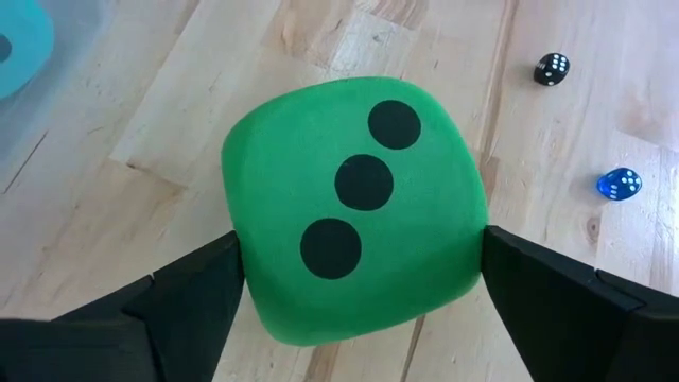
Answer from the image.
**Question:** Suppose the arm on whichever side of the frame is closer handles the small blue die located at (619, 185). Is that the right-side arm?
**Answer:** yes

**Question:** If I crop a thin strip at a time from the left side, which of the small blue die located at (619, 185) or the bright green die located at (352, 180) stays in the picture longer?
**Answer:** the small blue die

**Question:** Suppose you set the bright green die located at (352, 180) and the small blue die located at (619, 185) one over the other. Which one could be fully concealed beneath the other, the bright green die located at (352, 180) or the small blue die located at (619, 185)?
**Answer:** the small blue die

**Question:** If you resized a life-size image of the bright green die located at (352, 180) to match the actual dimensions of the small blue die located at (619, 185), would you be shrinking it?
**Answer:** yes

